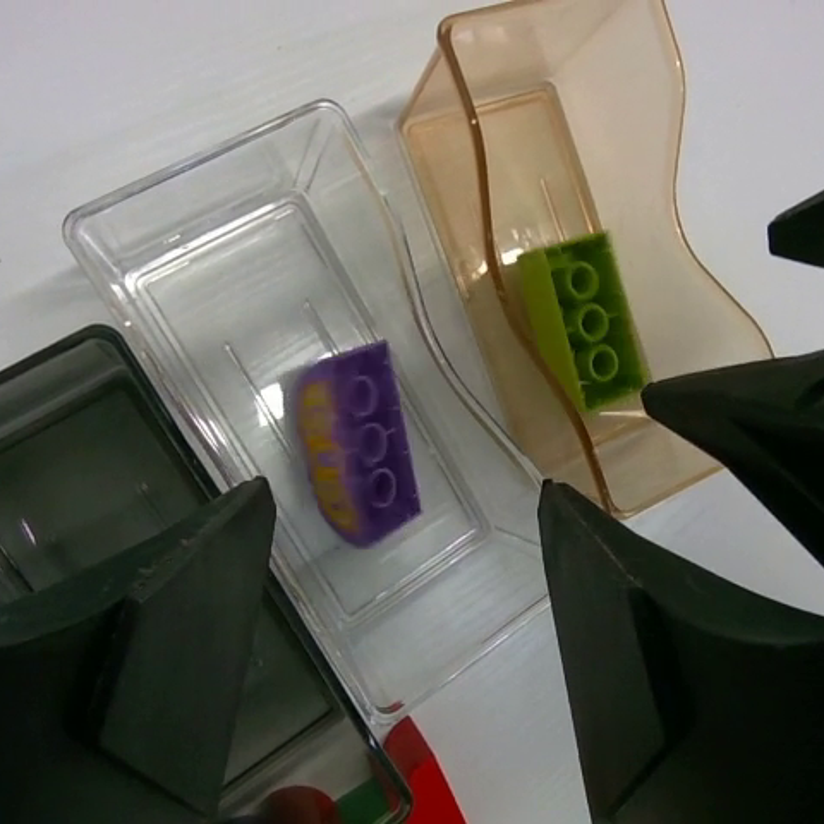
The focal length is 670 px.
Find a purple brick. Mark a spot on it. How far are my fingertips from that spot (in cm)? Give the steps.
Where the fingertips would meet: pixel (403, 496), depth ~ 14.9 cm
Purple brick: pixel (363, 443), depth ~ 22.3 cm
Forward = object depth - fingertip depth = 22.3 - 14.9 = 7.4 cm
Right of the fingertips ~ -1.7 cm
Down from the fingertips ~ -0.8 cm
Straight-line distance = sqrt(forward**2 + right**2 + down**2) = sqrt(7.4**2 + (-1.7)**2 + (-0.8)**2) = 7.6 cm
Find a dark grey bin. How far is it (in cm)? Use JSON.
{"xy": [33, 447], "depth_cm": 21.7}
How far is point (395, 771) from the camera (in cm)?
19.0
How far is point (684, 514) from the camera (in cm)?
29.4
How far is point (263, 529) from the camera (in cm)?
14.3
